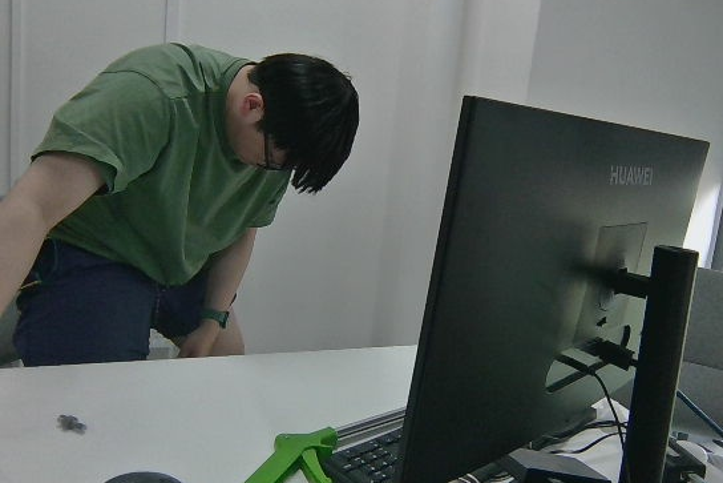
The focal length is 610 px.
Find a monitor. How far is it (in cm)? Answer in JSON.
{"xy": [560, 201], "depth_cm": 52.5}
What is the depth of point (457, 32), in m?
2.043
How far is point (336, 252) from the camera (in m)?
2.399
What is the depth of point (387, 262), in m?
2.467
